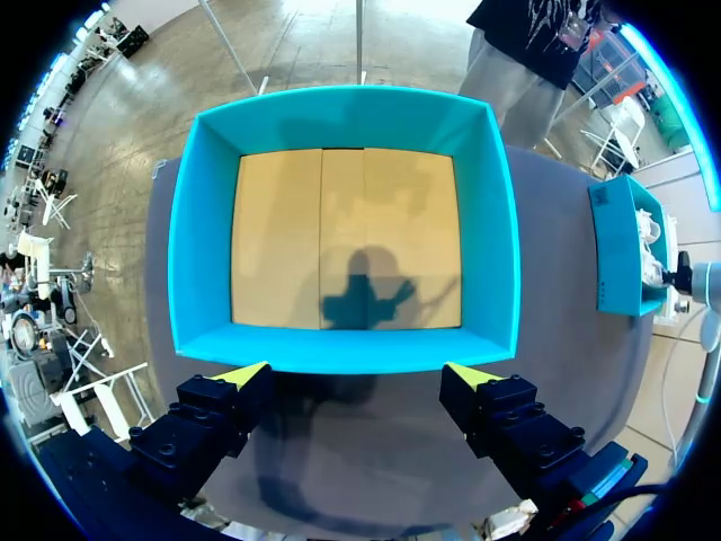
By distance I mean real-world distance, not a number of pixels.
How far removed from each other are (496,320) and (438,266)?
128 mm

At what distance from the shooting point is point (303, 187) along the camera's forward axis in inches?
13.29

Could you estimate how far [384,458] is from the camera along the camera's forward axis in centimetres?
34.1

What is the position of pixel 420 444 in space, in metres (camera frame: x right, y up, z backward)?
(0.112, -0.305, -0.342)

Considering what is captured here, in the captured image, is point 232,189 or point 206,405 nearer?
point 206,405

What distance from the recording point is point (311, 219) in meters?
0.34

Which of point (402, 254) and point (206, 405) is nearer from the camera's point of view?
point (206, 405)

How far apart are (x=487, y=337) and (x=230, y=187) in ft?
1.40

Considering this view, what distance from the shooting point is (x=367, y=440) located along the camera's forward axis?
1.121 feet

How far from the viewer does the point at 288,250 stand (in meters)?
0.34

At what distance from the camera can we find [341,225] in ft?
1.11

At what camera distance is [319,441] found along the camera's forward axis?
0.34 meters

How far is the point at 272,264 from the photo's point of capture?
13.30 inches

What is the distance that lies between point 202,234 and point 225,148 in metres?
0.14

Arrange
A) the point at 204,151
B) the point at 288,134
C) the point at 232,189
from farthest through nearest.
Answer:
the point at 232,189, the point at 288,134, the point at 204,151

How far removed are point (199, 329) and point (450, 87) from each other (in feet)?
5.77

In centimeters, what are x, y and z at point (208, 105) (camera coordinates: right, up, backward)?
(-104.4, 119.1, -109.2)

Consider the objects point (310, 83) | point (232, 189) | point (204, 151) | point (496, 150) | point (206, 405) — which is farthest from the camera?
point (310, 83)

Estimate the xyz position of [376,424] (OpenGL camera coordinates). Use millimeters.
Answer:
(30, -247, -342)

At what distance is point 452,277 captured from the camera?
13.42 inches

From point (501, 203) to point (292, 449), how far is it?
49.8 centimetres

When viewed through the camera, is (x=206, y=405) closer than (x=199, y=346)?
Yes

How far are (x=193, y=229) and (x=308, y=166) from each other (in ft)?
0.64
